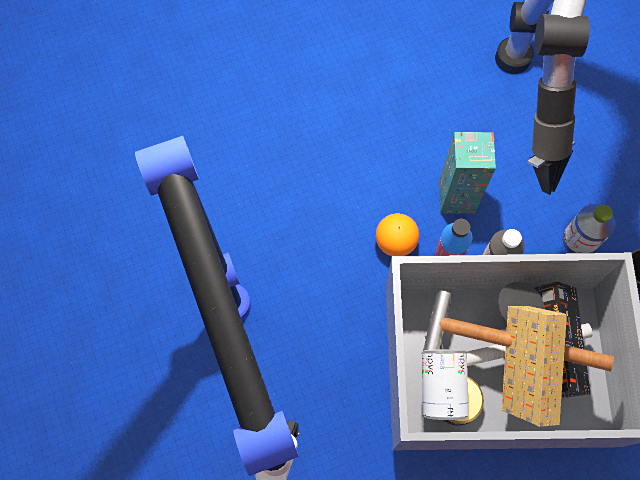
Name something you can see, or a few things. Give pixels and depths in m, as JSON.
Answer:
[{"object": "bottle", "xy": [455, 239], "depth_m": 1.301}, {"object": "can", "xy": [445, 384], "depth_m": 1.201}]

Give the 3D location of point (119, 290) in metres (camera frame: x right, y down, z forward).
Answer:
(-0.381, 0.096, 1.422)

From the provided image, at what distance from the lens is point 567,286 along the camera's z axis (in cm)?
131.2

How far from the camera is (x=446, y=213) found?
1.47 metres

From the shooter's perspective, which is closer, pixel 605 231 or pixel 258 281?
pixel 605 231

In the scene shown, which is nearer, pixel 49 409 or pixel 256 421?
pixel 256 421

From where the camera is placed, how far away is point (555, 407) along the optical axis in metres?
1.19

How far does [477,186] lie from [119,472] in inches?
31.83

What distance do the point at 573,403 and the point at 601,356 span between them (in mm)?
167

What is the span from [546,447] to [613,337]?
8.83 inches

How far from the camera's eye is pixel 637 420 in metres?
1.21

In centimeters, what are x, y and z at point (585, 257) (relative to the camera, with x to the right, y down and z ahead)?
(44.4, 2.9, 125.1)

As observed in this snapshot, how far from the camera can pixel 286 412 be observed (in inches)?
52.65

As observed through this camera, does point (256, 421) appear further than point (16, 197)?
No

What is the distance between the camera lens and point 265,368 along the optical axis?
1366 millimetres

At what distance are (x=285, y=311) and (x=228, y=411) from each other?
8.23 inches

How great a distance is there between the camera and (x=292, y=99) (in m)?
1.56

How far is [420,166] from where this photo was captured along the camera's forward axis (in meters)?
1.50
